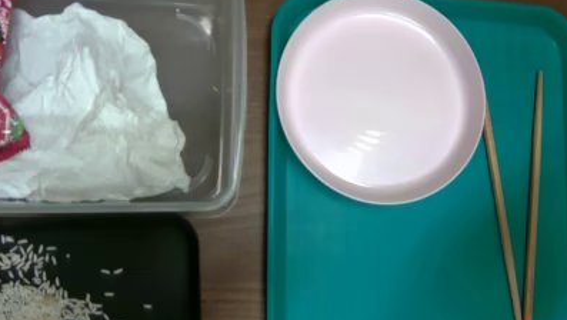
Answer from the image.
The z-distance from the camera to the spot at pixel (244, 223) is 38.9cm.
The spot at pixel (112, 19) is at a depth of 37.2cm.
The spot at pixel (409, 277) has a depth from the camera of 39.9cm.
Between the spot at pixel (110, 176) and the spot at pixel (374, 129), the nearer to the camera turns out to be the spot at pixel (110, 176).
